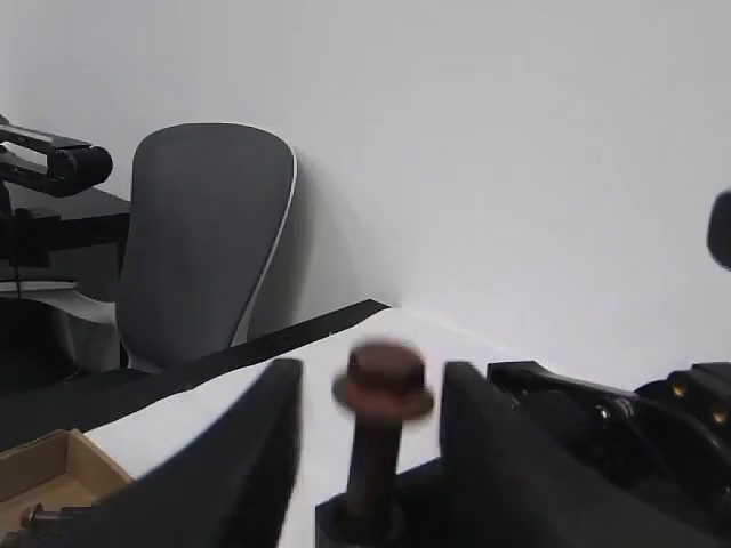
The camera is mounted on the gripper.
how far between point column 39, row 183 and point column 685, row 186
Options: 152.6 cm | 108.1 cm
108.1 cm
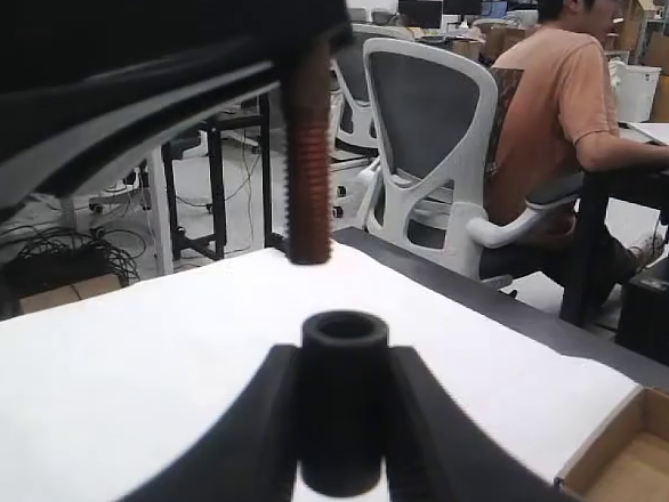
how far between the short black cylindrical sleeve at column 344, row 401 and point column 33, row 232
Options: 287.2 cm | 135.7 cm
287.2 cm
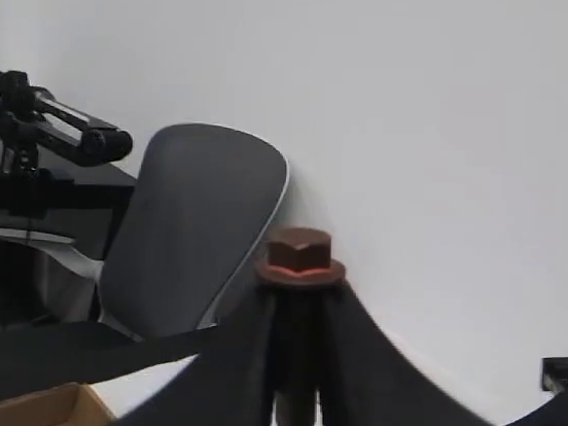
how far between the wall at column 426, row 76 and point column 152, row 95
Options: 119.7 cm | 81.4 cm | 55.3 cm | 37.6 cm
81.4 cm
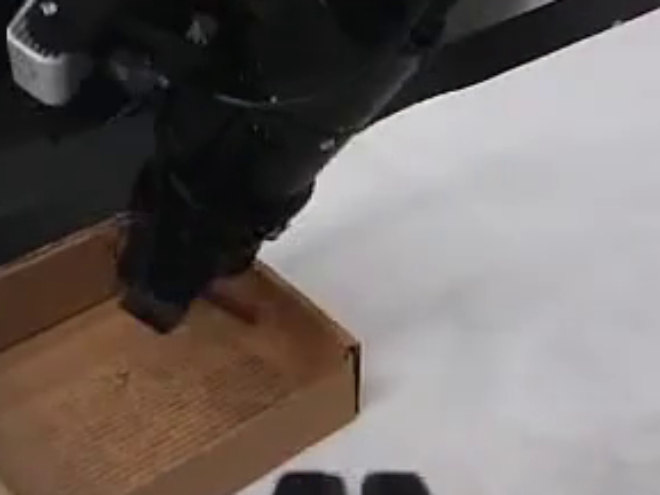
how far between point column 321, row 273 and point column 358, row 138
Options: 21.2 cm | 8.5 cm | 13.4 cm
13.4 cm
